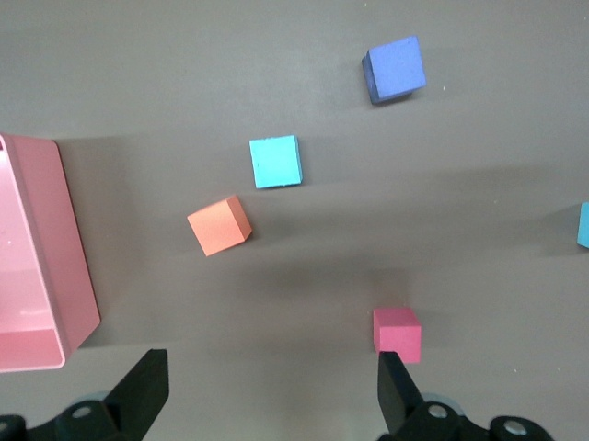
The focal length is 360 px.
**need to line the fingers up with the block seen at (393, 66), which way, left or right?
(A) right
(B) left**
A

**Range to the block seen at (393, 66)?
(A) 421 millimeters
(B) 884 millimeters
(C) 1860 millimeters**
A

